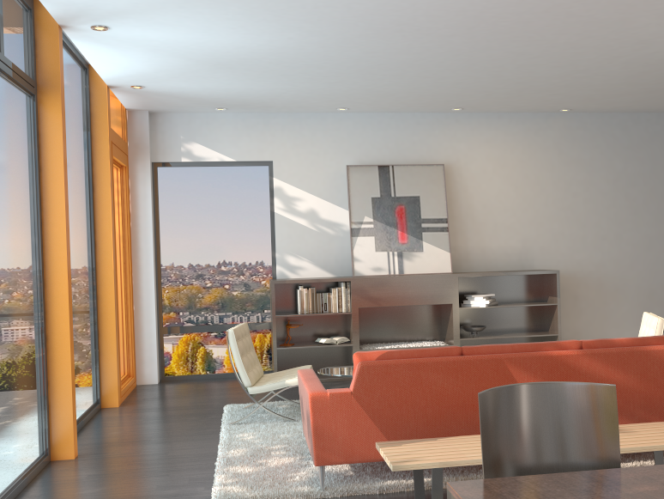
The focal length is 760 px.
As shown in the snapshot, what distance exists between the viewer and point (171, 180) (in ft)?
29.9

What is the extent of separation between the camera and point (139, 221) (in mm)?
8872

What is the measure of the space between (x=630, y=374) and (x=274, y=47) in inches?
149

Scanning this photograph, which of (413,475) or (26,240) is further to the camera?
(26,240)

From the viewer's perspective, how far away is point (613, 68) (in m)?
7.28

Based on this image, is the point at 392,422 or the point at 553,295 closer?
the point at 392,422

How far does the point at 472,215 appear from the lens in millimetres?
9454

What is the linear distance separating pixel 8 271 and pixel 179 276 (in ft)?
14.0

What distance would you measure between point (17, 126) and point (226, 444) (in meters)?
2.66

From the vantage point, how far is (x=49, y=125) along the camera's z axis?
5.61 meters

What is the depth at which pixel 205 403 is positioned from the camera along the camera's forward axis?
24.8 feet

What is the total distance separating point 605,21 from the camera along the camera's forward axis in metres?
5.76

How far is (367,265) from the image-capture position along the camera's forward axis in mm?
8941

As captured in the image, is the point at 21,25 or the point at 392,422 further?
the point at 21,25

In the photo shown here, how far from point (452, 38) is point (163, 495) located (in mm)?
4059

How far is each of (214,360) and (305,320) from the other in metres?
1.20

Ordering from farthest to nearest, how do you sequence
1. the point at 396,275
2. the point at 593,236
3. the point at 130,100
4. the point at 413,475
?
the point at 593,236
the point at 396,275
the point at 130,100
the point at 413,475

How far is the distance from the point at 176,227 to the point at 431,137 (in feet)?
10.8

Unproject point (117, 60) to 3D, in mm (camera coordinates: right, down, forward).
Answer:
(-1836, -1615, 6655)

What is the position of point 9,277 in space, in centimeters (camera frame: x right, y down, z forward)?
(-202, 18, 488)

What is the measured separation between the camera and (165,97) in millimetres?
8191

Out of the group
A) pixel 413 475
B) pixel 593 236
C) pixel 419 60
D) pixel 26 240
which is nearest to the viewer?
pixel 413 475

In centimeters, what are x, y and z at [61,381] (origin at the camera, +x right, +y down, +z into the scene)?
(-196, 96, 560)
